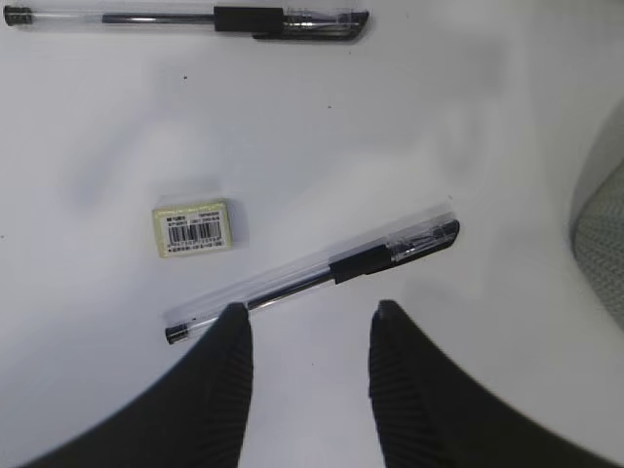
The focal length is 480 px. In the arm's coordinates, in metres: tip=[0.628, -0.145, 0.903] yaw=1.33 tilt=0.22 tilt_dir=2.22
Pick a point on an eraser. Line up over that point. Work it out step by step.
Eraser: at (192, 226)
Spot straight below the gripper: (271, 209)
Gap right in the picture ≈ -0.036 m
Gap up in the picture ≈ -0.003 m
Picture right, in the arm's axes = (cos(yaw), sin(yaw)) = (cos(1.33), sin(1.33)) = (0.238, 0.971)
Picture up, in the arm's axes = (-sin(yaw), cos(yaw)) = (-0.971, 0.238)
Move = gap right * picture right + gap up * picture up = -0.036 * (0.238, 0.971) + (-0.003) * (-0.971, 0.238) = (-0.006, -0.036) m
New position = tip + move = (0.628, -0.145) + (-0.006, -0.036) = (0.622, -0.181) m
Length of the move = sqrt((-0.006)^2 + (-0.036)^2) = 0.036 m
Lined up already (within 0.02 m)? 0.036 >= 0.02, so no
